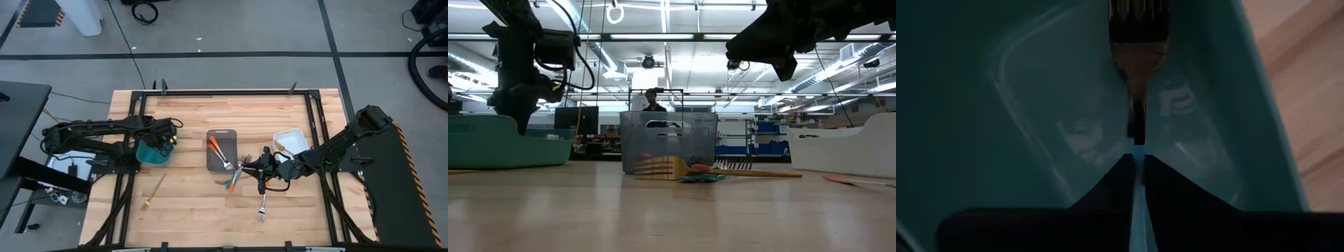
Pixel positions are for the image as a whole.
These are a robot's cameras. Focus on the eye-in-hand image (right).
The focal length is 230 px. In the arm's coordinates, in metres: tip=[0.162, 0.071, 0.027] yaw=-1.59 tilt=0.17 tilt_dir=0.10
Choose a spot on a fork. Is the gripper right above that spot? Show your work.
Fork: pixel (1136, 48)
Where the gripper would land: (1138, 145)
Error right in the image ≈ -0.003 m
Error up in the image ≈ 0.056 m
Image right, in the arm's axes = (cos(yaw), sin(yaw)) = (cos(-1.59), sin(-1.59)) = (-0.019, -1.000)
Image up, in the arm's axes = (-sin(yaw), cos(yaw)) = (1.000, -0.019)
Move = error right × image right + error up × image up = -0.003 × (-0.019, -1.000) + 0.056 × (1.000, -0.019) = (0.056, 0.002) m
Goal = tip + move = (0.162, 0.071) + (0.056, 0.002) = (0.218, 0.073) m
Distance to move = √(0.056² + 0.002²) = 0.056 m
Lined up (within 0.02 m)? 0.056 ≥ 0.02, so no
